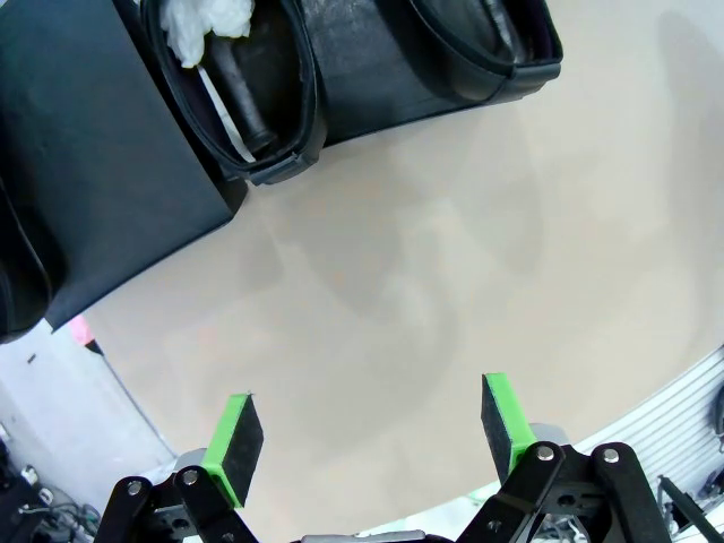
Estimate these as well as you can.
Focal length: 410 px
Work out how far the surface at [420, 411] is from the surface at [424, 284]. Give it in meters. 0.130
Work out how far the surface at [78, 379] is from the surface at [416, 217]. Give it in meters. 1.726
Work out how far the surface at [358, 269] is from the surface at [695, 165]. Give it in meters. 0.373
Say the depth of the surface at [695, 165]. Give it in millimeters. 321
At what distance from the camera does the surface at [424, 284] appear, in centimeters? 35.2
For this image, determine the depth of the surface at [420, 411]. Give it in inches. 15.3
